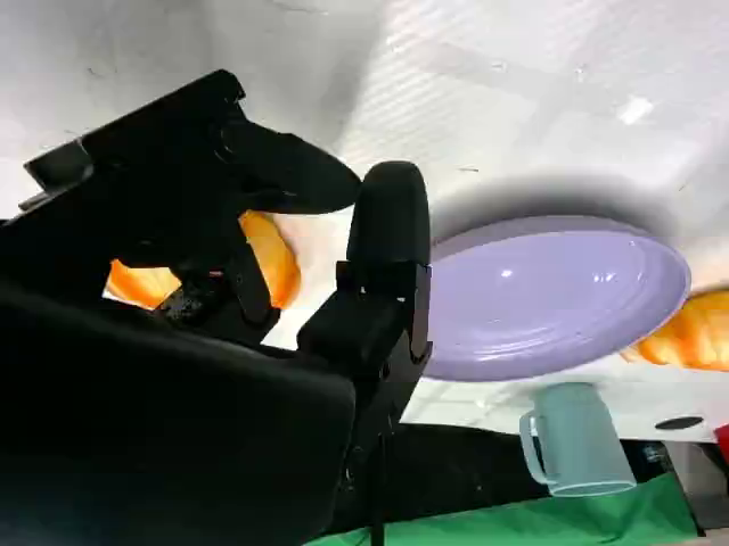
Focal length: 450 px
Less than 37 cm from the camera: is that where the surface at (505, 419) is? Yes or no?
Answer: No.
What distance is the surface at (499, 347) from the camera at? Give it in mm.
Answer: 350 mm.
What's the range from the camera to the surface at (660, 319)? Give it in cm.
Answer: 28.4 cm.
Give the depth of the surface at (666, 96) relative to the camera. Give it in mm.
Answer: 182 mm.
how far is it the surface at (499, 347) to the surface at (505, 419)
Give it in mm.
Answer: 223 mm.
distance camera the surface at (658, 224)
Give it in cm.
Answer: 24.5 cm.
